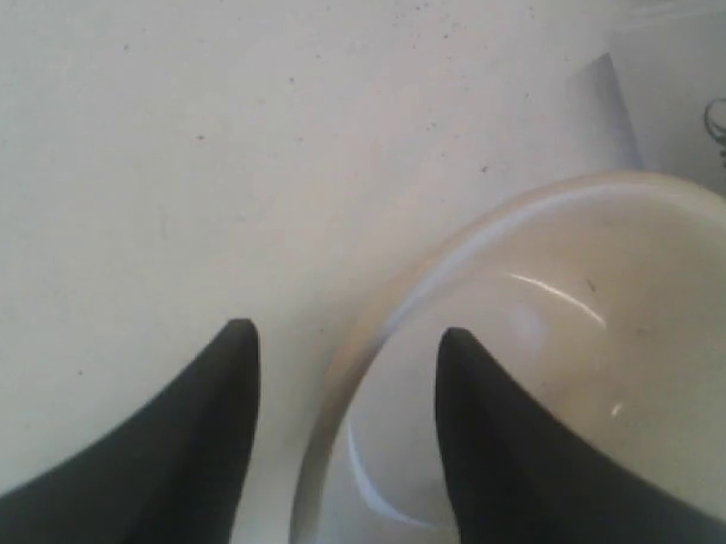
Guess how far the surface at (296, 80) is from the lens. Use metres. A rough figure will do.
0.15 m

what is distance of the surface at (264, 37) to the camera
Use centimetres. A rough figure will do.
14 cm

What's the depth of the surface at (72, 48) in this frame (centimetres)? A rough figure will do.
13 cm

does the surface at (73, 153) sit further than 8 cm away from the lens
yes

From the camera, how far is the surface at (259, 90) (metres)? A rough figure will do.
0.14 m

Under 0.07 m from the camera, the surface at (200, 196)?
no

